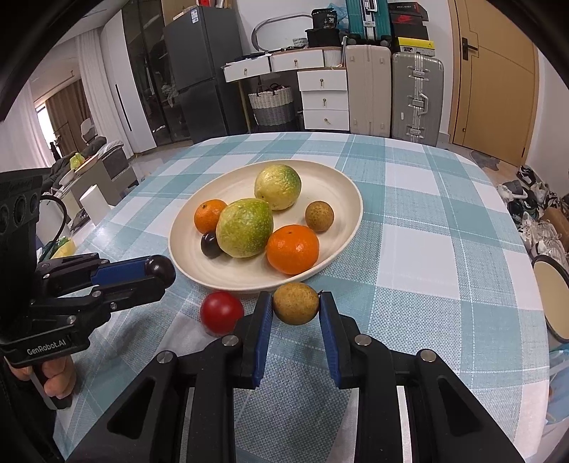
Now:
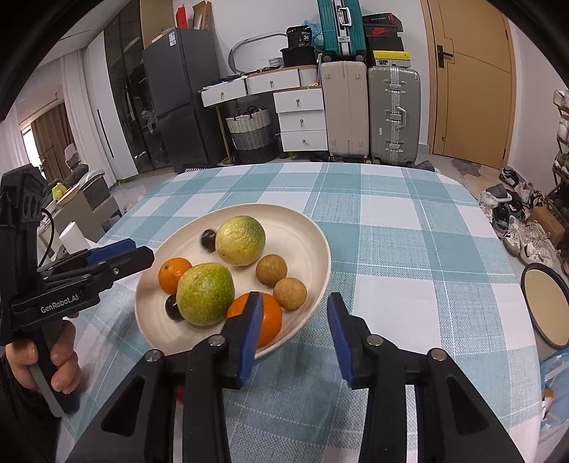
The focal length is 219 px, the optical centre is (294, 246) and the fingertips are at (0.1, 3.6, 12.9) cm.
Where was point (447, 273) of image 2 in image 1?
[463, 233]
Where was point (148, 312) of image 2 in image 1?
[182, 249]
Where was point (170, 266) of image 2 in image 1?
[207, 206]
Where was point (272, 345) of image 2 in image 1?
[309, 269]
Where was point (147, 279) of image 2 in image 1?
[182, 219]
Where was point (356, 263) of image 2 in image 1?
[382, 215]
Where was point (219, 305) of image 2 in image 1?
[260, 234]
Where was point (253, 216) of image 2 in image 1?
[290, 166]
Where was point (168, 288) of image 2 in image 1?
[205, 226]
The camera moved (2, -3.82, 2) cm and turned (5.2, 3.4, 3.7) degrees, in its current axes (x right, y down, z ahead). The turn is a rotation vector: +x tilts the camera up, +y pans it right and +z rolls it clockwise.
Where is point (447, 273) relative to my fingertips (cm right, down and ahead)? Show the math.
Match in image 1: (463, 233)
Lens distortion: too large to triangulate
Estimated depth ≈ 19.2 cm
Right of the camera ≈ 16.4 cm
Down from the camera ≈ 2.9 cm
Offset = (right, down, depth) - fingertips = (16.4, 2.9, 19.2) - (0.1, 3.6, 12.9) = (16.3, -0.7, 6.3) cm
Between the fingers? no
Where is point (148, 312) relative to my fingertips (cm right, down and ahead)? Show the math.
Match in image 1: (182, 249)
Lens distortion: too large to triangulate
Estimated depth ≈ 18.2 cm
Right of the camera ≈ -15.3 cm
Down from the camera ≈ 6.8 cm
Offset = (right, down, depth) - fingertips = (-15.3, 6.8, 18.2) - (0.1, 3.6, 12.9) = (-15.4, 3.2, 5.3) cm
Between the fingers? no
